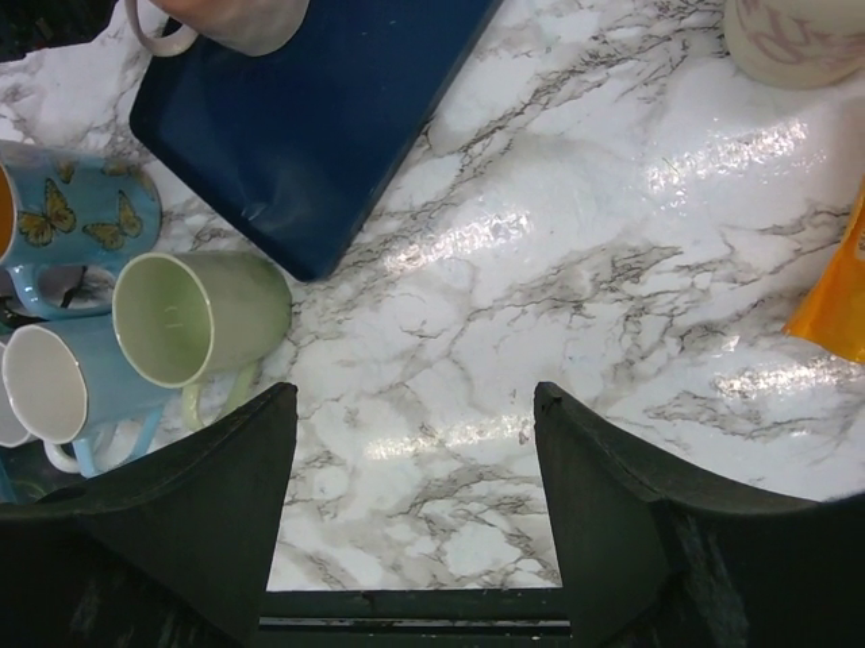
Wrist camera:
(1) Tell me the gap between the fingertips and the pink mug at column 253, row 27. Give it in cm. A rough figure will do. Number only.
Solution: 31
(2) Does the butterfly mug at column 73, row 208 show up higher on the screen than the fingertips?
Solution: yes
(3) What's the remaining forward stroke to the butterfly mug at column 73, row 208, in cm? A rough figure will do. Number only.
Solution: 22
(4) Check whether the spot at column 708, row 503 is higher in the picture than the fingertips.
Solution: no
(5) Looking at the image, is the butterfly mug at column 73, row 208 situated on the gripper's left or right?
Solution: left
